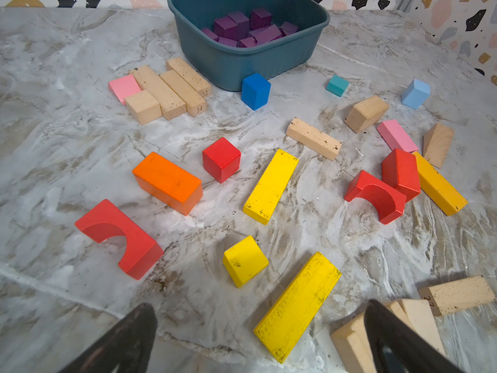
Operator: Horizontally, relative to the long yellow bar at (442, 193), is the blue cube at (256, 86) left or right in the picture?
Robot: Left.
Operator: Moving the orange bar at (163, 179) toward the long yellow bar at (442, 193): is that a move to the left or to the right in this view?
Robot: Right.
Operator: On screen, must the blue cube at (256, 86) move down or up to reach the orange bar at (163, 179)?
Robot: Down.
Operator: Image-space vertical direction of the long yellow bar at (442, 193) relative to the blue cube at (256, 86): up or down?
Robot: Down.
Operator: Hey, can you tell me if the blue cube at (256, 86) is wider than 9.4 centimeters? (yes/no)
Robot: No.
